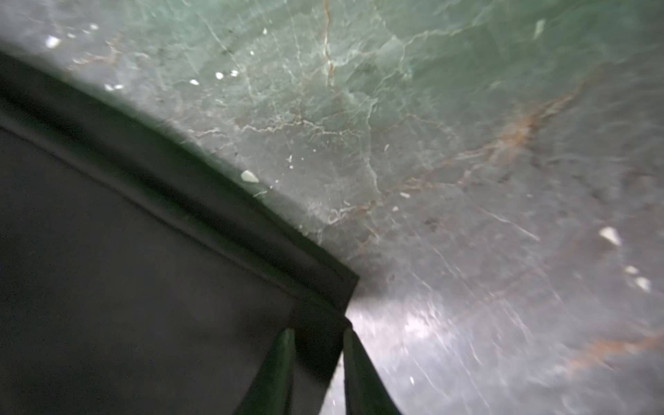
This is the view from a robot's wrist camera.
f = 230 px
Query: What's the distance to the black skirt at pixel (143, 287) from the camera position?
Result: 11.7 centimetres.
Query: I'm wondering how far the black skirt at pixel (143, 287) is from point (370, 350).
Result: 11.8 centimetres.
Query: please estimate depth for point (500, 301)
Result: 10.7 centimetres.
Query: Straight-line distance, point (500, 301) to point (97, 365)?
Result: 20.4 centimetres.
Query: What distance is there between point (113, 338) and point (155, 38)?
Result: 14.1 centimetres.
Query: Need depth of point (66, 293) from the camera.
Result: 12.0 centimetres.
